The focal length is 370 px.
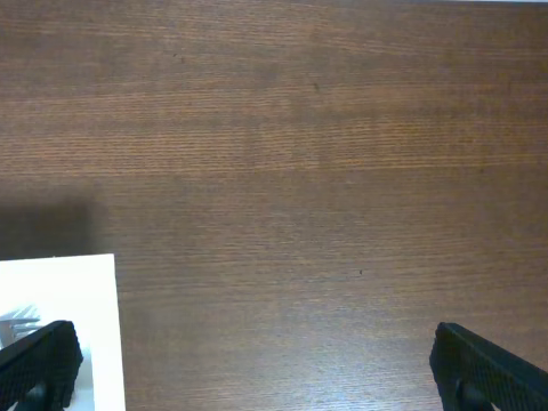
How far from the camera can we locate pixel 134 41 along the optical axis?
29.2 centimetres

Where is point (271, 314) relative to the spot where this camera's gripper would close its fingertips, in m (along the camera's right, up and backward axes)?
(0.003, -0.052, -0.201)

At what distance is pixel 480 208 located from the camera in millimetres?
330

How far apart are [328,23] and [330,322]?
251 millimetres

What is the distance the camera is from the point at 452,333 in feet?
0.29

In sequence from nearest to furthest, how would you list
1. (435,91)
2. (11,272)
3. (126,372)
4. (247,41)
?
(11,272) < (126,372) < (247,41) < (435,91)

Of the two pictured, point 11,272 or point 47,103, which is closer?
point 11,272

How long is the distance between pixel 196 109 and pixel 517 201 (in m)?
0.29

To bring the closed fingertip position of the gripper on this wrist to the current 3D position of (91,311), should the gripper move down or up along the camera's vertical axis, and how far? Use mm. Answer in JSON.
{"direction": "down", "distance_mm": 33}

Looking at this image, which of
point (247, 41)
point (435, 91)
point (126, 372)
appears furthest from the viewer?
point (435, 91)

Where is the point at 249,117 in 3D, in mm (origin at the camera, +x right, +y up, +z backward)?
(-21, 72, -303)

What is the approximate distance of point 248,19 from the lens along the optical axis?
308 mm

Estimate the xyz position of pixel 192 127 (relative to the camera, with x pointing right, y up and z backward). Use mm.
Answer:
(-66, 63, -295)

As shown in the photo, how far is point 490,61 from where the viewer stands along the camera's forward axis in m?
0.34

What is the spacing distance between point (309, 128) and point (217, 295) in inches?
6.11

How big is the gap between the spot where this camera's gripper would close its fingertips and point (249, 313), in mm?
205

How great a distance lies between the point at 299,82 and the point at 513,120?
0.20 metres

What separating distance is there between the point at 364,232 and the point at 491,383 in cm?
24.0

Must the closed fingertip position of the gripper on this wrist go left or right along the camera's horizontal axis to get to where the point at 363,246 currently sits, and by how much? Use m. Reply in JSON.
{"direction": "right", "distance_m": 0.080}

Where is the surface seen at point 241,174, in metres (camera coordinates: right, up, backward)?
(-0.027, 0.025, -0.299)

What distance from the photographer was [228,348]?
11.38 inches

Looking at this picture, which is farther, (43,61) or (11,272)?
(43,61)

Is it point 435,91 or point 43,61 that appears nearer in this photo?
point 43,61

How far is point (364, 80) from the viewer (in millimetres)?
320

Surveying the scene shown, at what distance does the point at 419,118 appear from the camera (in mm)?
326

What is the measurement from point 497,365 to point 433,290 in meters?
0.27

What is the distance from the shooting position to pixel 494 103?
33.8cm
